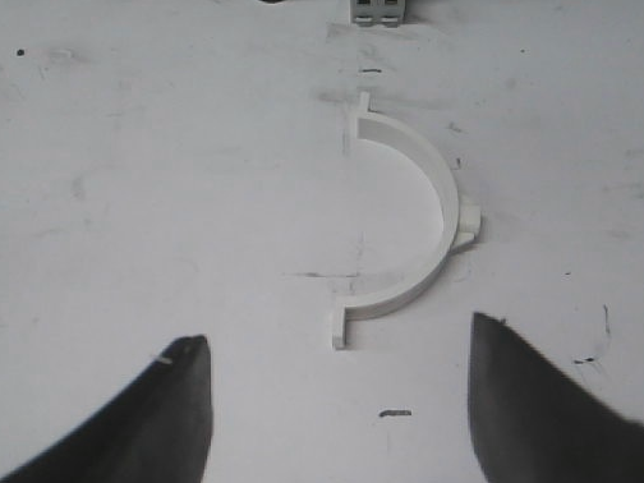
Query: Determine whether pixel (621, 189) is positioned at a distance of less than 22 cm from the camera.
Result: No.
